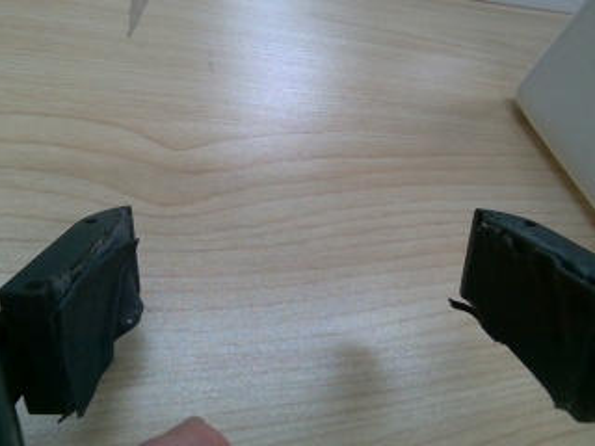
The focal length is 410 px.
> Say which is nearer to the lens: point [363, 86] or point [106, 424].
point [106, 424]
> I'm trying to tell which is farther from the camera, point [218, 216] or point [289, 158].
point [289, 158]
> which is nearer, point [566, 387] or point [47, 190]
point [566, 387]
> Please report the distance between the lens and point [558, 322].
7.5 cm
